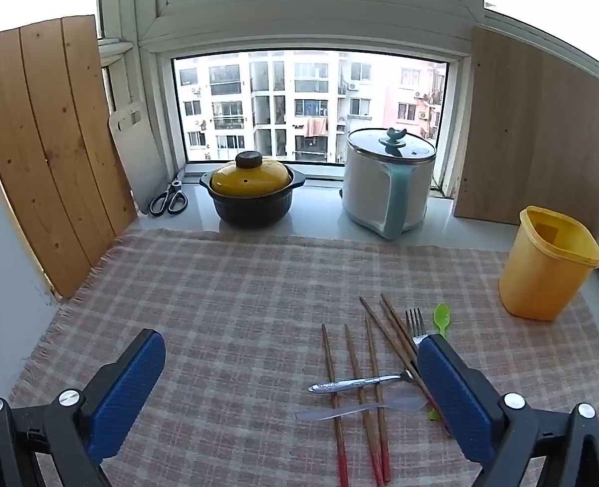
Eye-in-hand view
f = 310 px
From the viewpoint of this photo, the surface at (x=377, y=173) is 47.9 centimetres away.
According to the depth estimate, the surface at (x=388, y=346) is 36.1 centimetres from the camera.
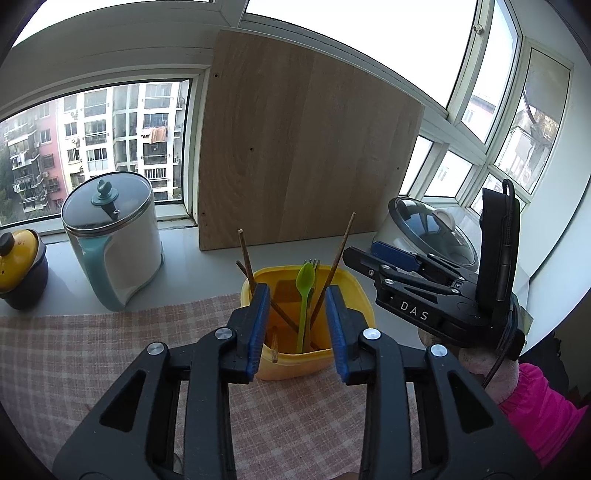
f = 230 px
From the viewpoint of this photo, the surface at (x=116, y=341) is 23.2 centimetres away.
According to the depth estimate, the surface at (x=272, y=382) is 27.4 centimetres from the camera.
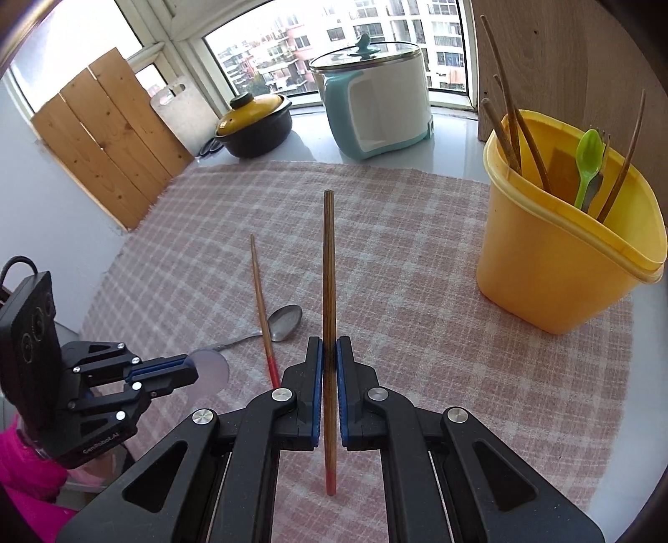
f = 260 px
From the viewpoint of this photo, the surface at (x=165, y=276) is 36.3 centimetres away.
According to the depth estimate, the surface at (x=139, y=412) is 11.9 centimetres from the camera.
